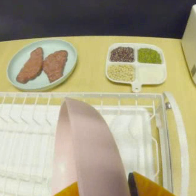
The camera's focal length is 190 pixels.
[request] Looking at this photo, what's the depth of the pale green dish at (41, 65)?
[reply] 516 mm
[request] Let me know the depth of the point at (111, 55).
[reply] 545 mm
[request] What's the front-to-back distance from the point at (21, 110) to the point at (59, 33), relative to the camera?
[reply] 284 mm
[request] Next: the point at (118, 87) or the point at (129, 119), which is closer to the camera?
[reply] the point at (129, 119)
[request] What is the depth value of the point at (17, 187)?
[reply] 321 mm
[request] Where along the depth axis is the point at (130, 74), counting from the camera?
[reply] 493 mm
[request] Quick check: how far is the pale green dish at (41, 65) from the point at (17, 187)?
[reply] 362 mm
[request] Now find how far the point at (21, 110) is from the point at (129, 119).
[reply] 239 mm
